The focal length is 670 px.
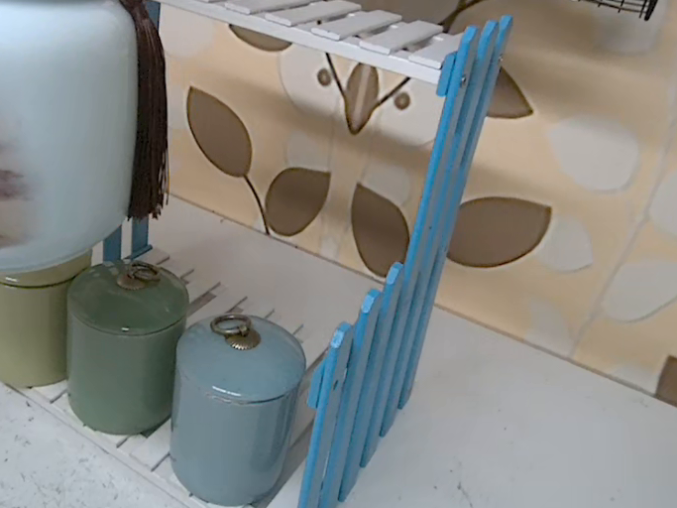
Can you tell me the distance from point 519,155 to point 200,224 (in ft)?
1.143

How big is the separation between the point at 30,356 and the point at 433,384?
33.8cm

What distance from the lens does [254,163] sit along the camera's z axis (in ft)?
2.537

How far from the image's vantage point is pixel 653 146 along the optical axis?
0.618 m

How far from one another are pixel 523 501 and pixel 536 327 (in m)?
0.230

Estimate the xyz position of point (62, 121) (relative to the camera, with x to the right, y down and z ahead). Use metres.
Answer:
(-0.099, -0.045, 0.228)

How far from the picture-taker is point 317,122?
0.728m

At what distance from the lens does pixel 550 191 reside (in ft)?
2.169

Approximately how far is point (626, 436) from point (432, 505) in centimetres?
21.1

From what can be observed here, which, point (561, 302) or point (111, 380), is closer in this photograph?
point (111, 380)

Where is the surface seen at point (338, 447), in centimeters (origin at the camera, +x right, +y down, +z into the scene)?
(-0.2, 10.6, 39.7)

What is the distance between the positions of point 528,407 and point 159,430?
0.322 metres

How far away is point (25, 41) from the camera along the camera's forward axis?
21.2 cm

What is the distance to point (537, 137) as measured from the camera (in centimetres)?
65.1

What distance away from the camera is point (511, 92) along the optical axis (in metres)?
0.647

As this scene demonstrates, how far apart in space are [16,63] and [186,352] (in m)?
0.210

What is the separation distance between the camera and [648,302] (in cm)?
66.0

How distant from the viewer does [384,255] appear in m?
0.747

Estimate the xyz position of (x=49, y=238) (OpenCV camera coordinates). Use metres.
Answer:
(-0.111, -0.006, 0.244)
